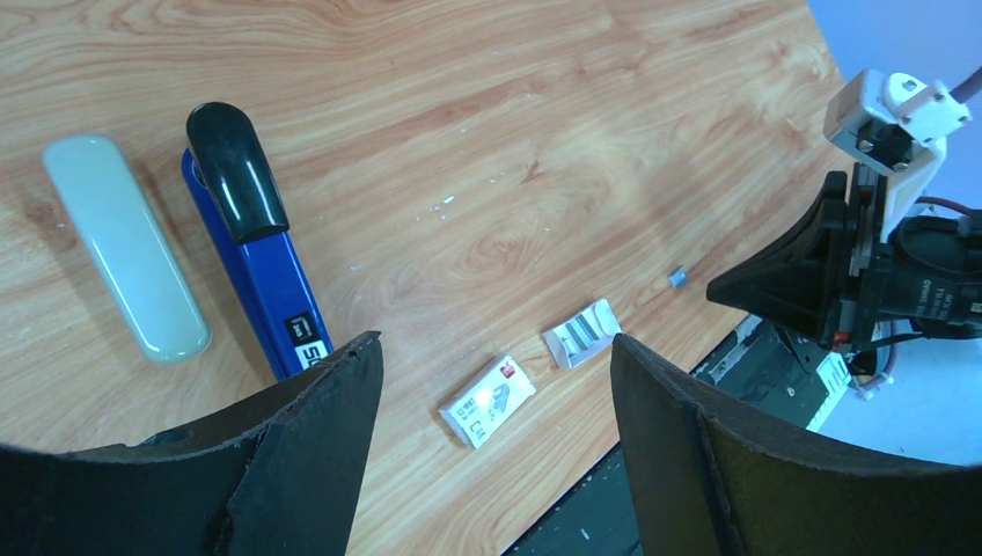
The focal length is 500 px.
### Along the approach axis, how far is the small white staple box @ (496, 393) ahead of the jaws (centimetres)?
roughly 6.0 centimeters

